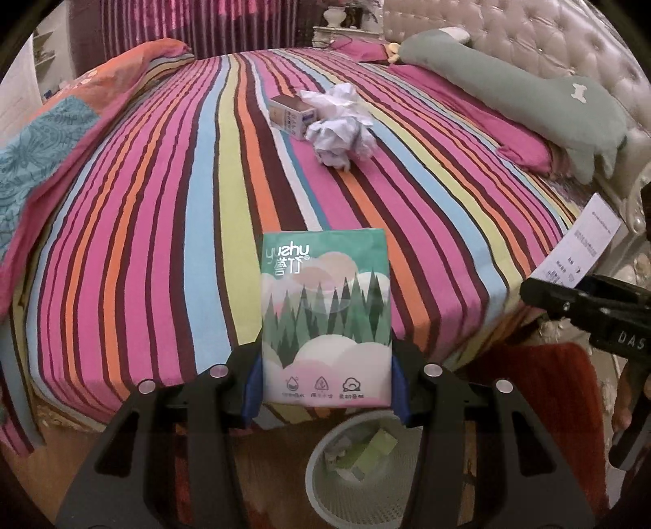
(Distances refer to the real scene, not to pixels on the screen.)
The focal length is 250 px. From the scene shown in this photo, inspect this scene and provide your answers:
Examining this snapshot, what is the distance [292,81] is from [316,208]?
48.6cm

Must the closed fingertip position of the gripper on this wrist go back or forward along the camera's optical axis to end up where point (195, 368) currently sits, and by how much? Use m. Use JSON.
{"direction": "forward", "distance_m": 0.028}

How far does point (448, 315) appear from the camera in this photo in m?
0.201

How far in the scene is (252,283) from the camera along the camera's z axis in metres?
0.194

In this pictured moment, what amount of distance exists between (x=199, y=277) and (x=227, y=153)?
192 mm

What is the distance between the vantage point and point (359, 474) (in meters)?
0.391

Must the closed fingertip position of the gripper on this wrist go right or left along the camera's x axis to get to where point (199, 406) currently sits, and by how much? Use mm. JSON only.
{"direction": "left", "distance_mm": 37}

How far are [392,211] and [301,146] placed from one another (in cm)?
15.8

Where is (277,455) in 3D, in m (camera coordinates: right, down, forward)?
(-0.119, 0.468, 0.475)

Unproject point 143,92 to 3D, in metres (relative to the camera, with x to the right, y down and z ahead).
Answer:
(-0.649, -0.613, 0.545)

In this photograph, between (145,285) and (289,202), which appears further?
(289,202)

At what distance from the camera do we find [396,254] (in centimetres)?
21.9

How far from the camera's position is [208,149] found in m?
0.300

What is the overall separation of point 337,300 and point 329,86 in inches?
23.47

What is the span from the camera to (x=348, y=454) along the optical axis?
440 millimetres

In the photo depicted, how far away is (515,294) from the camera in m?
0.226

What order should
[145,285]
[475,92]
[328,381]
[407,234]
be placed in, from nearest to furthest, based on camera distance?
[328,381], [145,285], [407,234], [475,92]

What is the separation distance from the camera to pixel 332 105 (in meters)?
0.276

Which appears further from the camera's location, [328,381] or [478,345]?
[478,345]

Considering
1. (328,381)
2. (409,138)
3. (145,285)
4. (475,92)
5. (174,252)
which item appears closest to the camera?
(328,381)

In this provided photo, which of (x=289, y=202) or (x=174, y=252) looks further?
(x=289, y=202)

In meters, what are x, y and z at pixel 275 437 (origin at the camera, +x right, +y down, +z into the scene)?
(-0.124, 0.426, 0.503)

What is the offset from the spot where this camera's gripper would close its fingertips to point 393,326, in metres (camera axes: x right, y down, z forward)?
(0.054, 0.015, 0.060)

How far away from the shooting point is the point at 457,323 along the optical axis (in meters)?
0.206

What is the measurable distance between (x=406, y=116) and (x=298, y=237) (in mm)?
462

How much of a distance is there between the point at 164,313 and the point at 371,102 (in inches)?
20.64

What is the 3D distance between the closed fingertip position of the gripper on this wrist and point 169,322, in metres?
0.133
